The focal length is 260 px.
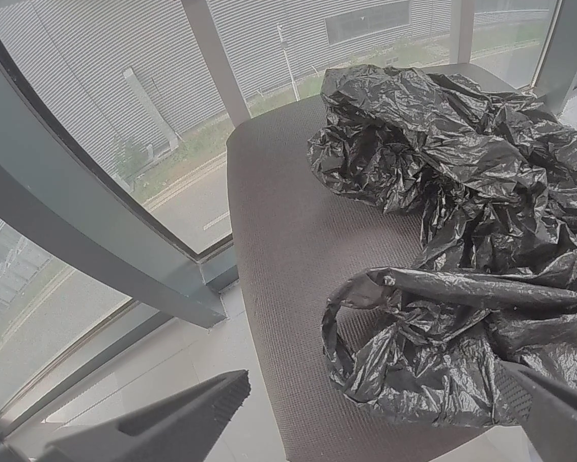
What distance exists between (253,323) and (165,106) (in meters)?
0.42

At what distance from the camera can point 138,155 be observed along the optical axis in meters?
0.47

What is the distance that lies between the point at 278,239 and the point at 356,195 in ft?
0.22

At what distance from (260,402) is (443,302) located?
1.890 feet

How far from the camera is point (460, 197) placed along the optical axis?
0.13 metres

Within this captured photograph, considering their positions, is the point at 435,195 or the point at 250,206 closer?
the point at 435,195

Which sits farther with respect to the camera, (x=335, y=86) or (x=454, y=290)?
(x=335, y=86)

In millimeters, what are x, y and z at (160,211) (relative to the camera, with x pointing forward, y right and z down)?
(581, -285, -43)

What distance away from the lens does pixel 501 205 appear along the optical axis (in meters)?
0.11

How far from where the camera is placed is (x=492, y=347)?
105 millimetres

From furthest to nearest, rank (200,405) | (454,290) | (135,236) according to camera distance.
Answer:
(135,236), (454,290), (200,405)

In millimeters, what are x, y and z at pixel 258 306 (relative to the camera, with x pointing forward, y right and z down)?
(182, -22, 51)

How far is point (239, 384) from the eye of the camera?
95mm

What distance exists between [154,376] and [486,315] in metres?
0.80

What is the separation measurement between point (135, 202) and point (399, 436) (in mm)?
592

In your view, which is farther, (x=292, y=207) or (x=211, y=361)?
(x=211, y=361)

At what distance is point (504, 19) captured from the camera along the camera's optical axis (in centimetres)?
47.0

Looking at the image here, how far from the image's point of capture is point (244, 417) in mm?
538

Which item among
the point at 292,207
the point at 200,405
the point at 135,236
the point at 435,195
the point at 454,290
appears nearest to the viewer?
the point at 200,405

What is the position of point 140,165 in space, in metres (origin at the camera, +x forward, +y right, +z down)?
(0.489, -0.286, -0.121)

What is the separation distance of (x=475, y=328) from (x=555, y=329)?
0.04 m

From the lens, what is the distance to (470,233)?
0.13 metres

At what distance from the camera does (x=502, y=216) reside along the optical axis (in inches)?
4.32
